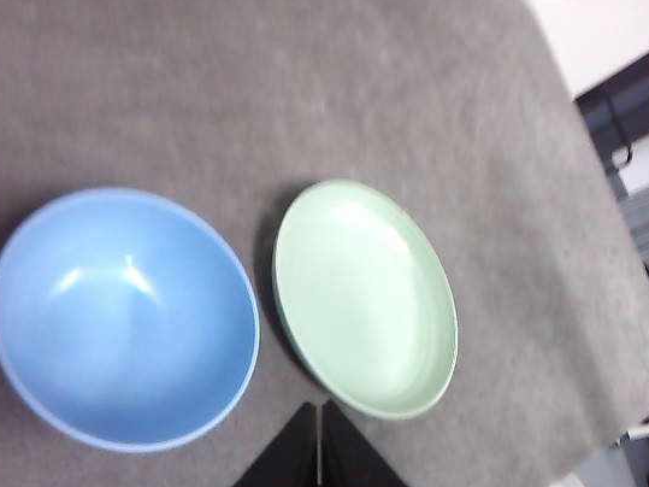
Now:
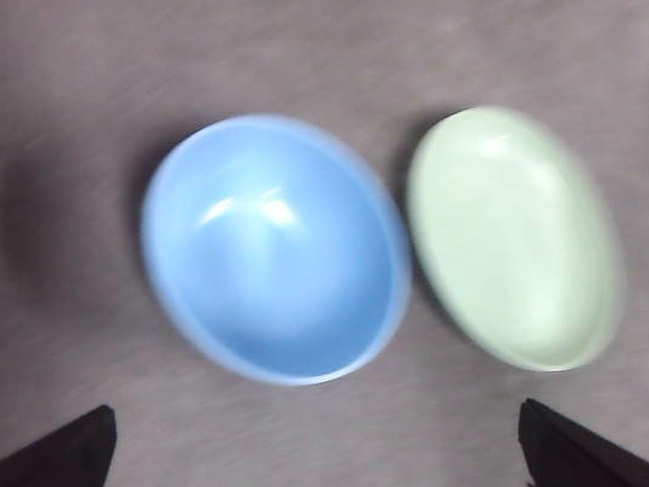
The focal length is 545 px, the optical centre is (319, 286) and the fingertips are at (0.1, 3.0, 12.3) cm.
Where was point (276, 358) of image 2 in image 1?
[127, 425]
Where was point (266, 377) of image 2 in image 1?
[113, 446]
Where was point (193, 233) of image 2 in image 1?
[42, 304]
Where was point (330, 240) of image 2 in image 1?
[190, 306]
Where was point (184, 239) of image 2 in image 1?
[32, 311]
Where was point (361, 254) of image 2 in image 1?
[222, 318]
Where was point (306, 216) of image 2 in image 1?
[165, 283]
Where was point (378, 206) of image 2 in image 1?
[239, 272]
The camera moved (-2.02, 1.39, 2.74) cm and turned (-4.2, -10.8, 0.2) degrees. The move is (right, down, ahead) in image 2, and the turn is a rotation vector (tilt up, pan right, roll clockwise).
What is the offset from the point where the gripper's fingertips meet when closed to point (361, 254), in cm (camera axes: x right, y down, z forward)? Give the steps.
In image 1: (222, 318)
Lens distortion: small
Corrected for the turn = (222, 318) rotated by (4.2, 10.8, -0.2) degrees = (326, 278)
Parallax in x = 326 - 361 = -35 px
Pixels from centre = 326 - 319 = 7 px
Depth = (focal length × move right - pixels from centre × move ahead) / parallax = (545 × (-2.02) - 7 × 2.74) / (-35) = (-1100.9 - 19.18) / (-35) = -1120.08 / (-35) = 32.0 cm
Right of the camera = (x - centre x) × depth / focal length = (361 - 319) × 32.0 / 545 = 2.5 cm
Down from the camera = (y - centre y) × depth / focal length = (254 - 286) × 32.0 / 545 = -1.9 cm
From the fingertips = (right, down, depth) - fingertips = (2.5, -1.9, 32.0) - (0.1, 3.0, 12.3) = (2.4, -4.9, 19.7) cm
If I closed now, would that point be between the fingertips? no
